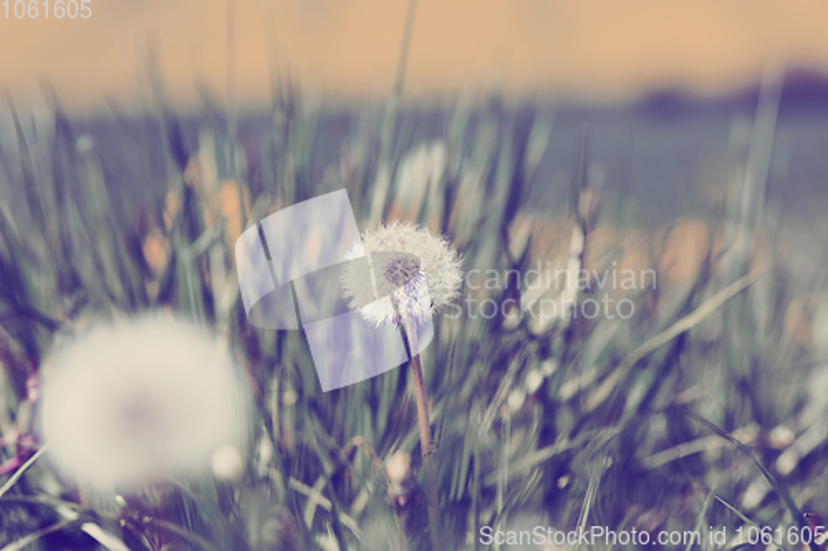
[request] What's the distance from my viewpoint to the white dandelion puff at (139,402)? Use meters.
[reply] The estimated depth of the white dandelion puff at (139,402) from the camera is 0.165 meters.
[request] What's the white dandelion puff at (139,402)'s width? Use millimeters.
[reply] For the white dandelion puff at (139,402), the width is 45 millimeters.
